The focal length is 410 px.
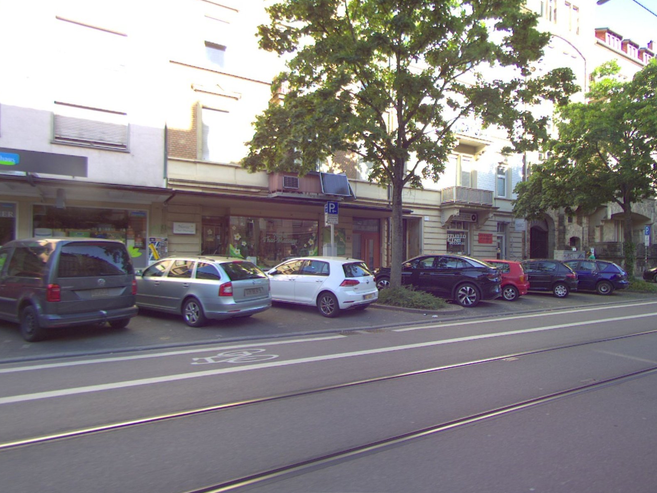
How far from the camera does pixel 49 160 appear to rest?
1246 cm

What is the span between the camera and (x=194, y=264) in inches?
362

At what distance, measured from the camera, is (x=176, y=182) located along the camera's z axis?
52.4ft

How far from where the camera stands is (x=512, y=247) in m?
25.3

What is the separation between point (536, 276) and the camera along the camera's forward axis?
1599cm

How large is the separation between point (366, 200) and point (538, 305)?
31.7ft

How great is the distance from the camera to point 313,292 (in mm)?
10739

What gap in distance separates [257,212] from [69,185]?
22.0 feet

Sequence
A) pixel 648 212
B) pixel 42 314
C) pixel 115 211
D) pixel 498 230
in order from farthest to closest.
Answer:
pixel 648 212, pixel 498 230, pixel 115 211, pixel 42 314

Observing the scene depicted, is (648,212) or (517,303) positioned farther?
(648,212)

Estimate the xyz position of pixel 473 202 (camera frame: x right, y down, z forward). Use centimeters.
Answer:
(808, -238, 2224)

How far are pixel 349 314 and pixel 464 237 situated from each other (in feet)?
51.4

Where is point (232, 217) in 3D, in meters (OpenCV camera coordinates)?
(-4.16, -1.20, 18.04)

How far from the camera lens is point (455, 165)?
23177 millimetres

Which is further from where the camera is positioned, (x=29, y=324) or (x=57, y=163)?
(x=57, y=163)

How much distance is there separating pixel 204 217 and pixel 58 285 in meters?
10.1

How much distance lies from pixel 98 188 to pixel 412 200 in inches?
557

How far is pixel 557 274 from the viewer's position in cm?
1559

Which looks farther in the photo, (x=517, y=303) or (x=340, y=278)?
(x=517, y=303)

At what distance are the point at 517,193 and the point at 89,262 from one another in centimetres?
2089

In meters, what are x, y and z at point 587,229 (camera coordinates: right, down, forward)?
(19.10, -1.21, 29.08)

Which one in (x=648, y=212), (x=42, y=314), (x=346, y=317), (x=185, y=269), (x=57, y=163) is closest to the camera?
(x=42, y=314)

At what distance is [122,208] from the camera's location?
17321 millimetres
